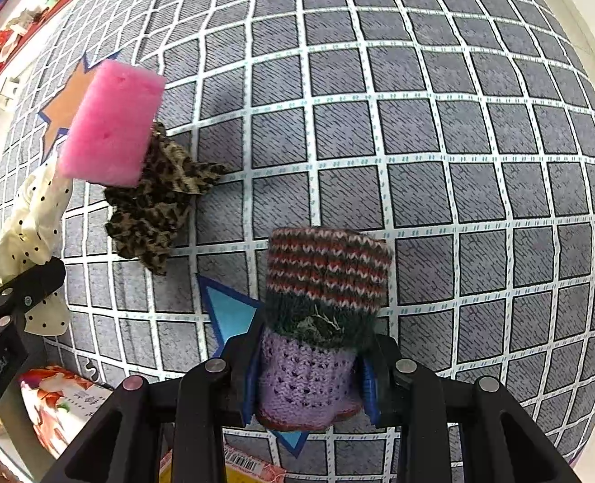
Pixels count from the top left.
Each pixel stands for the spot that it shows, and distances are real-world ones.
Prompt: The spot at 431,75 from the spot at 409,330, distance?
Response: Approximately 14 centimetres.

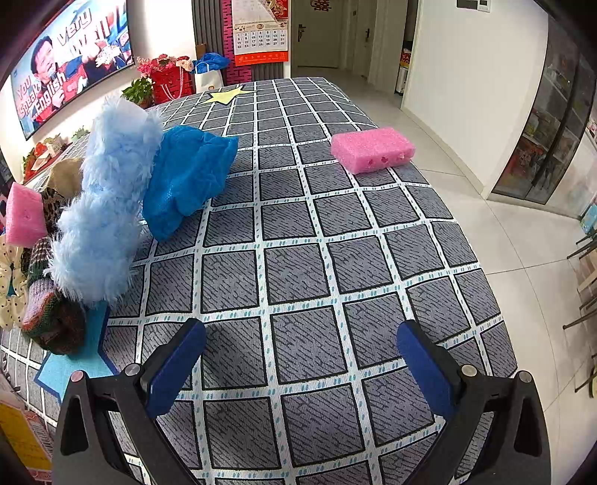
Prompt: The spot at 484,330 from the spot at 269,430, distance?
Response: Approximately 13 centimetres.

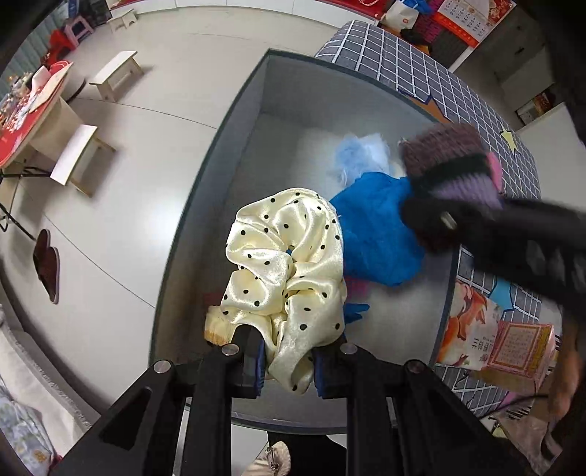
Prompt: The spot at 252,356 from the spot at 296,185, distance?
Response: Approximately 19 centimetres.

